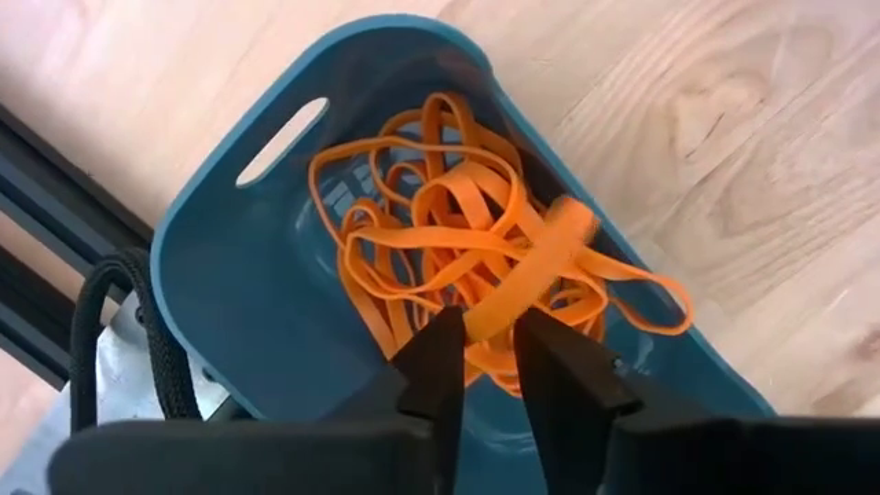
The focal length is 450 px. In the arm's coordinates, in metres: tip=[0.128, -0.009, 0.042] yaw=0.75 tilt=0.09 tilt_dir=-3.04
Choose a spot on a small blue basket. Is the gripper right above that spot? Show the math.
Small blue basket: pixel (257, 311)
Where the gripper would land: (484, 299)
Gap right in the picture ≈ -0.070 m
Gap up in the picture ≈ -0.007 m
Picture right, in the arm's axes = (cos(yaw), sin(yaw)) = (cos(0.75), sin(0.75)) = (0.732, 0.682)
Picture up, in the arm's axes = (-sin(yaw), cos(yaw)) = (-0.682, 0.732)
Move = gap right × picture right + gap up × picture up = -0.070 × (0.732, 0.682) + (-0.007) × (-0.682, 0.732) = (-0.046, -0.053) m
Goal = tip + move = (0.128, -0.009) + (-0.046, -0.053) = (0.082, -0.062) m
Distance to move = √((-0.046)² + (-0.053)²) = 0.070 m
Lined up (within 0.02 m)? 0.070 ≥ 0.02, so no
